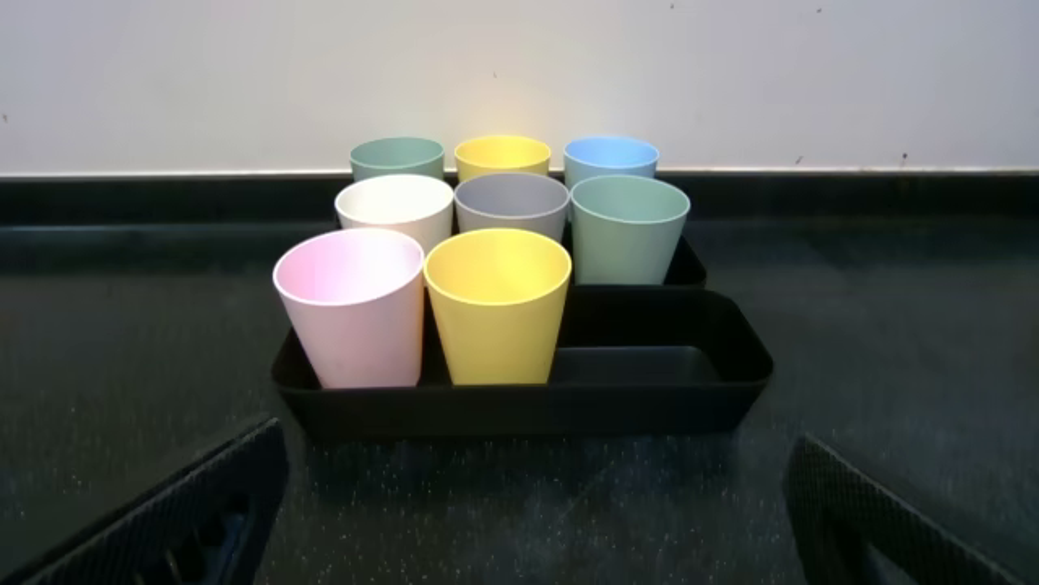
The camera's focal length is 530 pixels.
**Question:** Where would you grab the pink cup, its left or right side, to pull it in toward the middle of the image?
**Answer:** Right

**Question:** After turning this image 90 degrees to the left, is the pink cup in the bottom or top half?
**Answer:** Bottom

